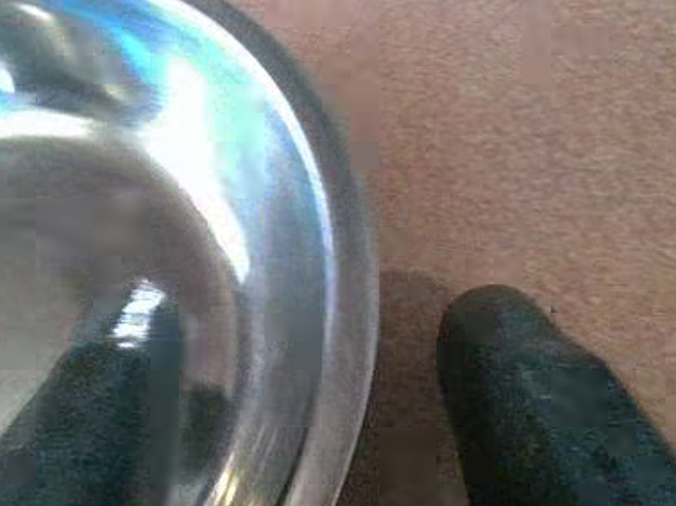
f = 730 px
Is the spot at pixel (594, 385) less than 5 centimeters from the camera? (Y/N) N
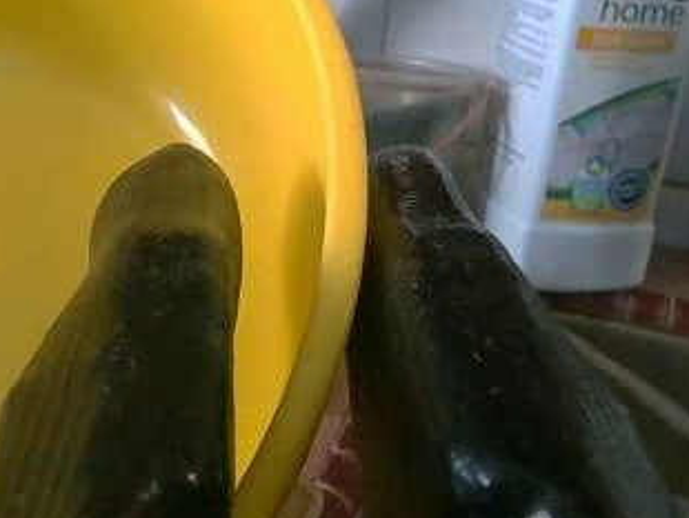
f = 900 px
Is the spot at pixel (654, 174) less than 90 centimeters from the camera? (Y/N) Y
